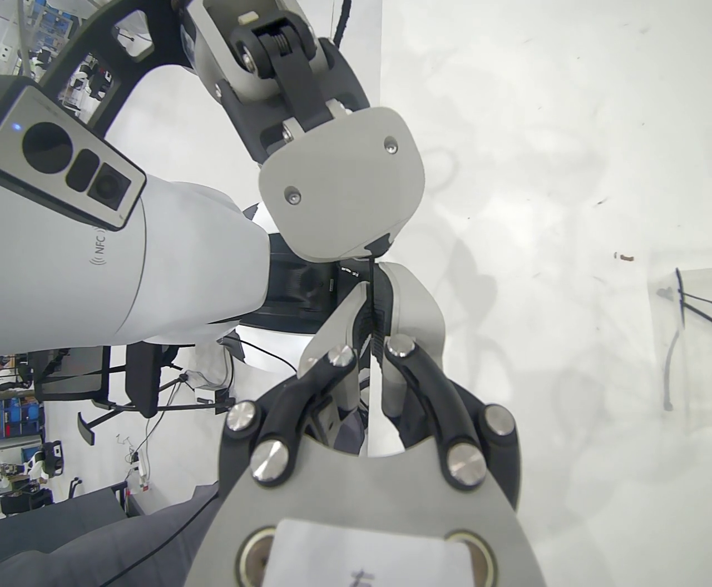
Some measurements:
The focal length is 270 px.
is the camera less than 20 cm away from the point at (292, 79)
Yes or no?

Yes.

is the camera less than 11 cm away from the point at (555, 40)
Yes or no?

No.

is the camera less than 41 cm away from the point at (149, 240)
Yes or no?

Yes.

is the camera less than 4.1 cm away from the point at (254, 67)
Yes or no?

No.

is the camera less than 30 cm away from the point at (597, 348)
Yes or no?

Yes.

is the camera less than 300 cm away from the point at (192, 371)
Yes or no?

Yes.

